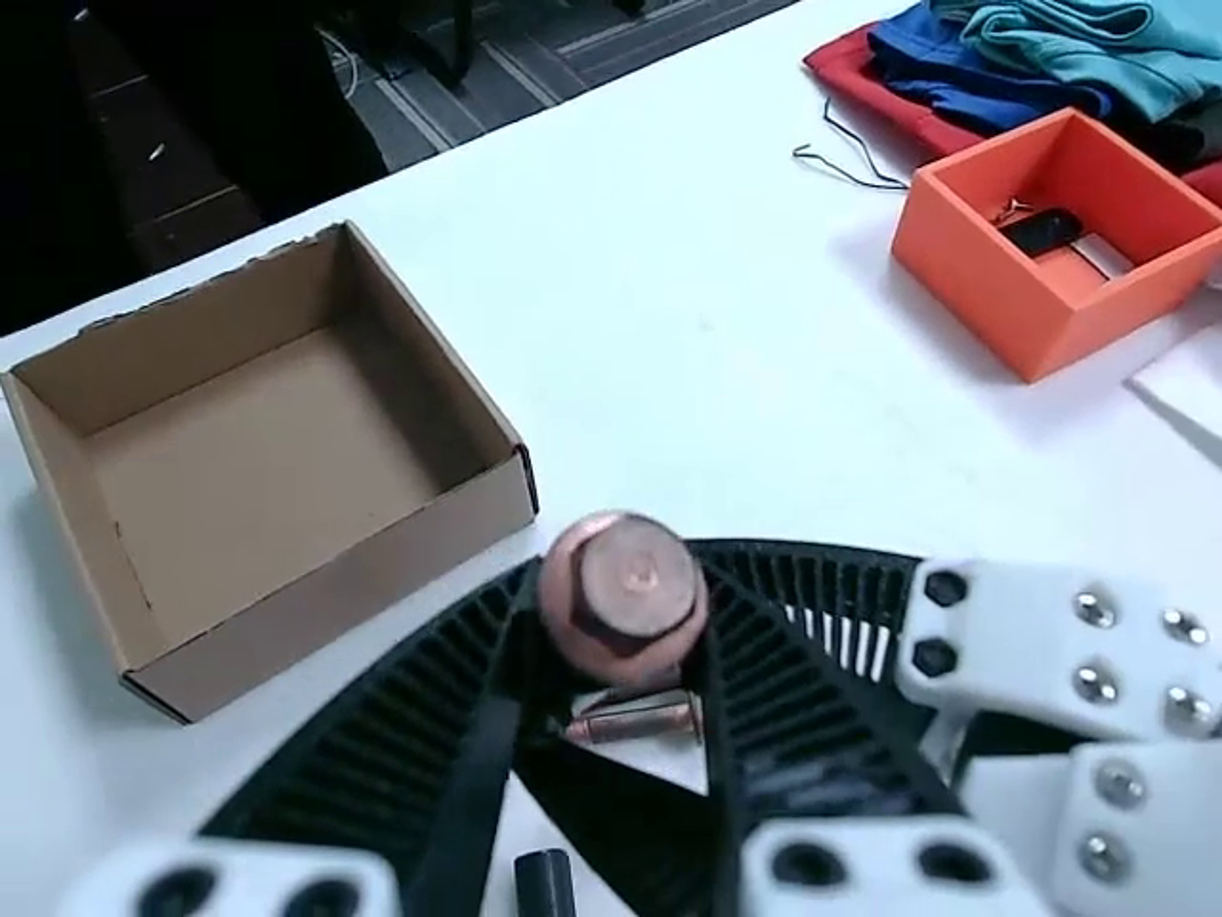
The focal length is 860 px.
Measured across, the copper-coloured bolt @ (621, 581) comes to 2 cm.
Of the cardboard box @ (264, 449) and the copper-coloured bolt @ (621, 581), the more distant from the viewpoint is the cardboard box.
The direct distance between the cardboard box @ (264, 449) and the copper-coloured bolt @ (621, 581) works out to 30 cm.
